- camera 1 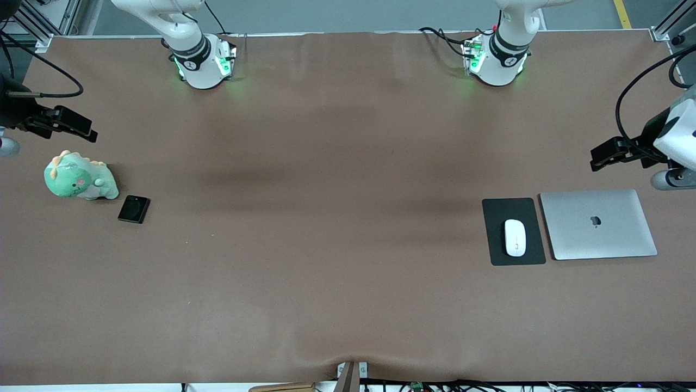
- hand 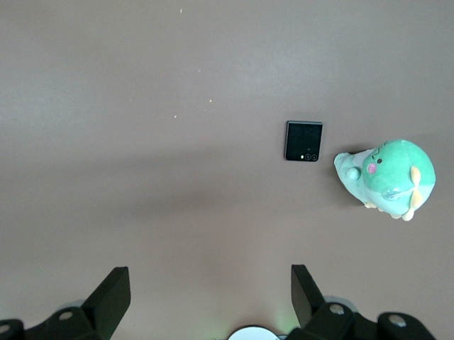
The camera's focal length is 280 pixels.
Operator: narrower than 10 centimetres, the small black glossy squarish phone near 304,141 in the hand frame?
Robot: Yes.
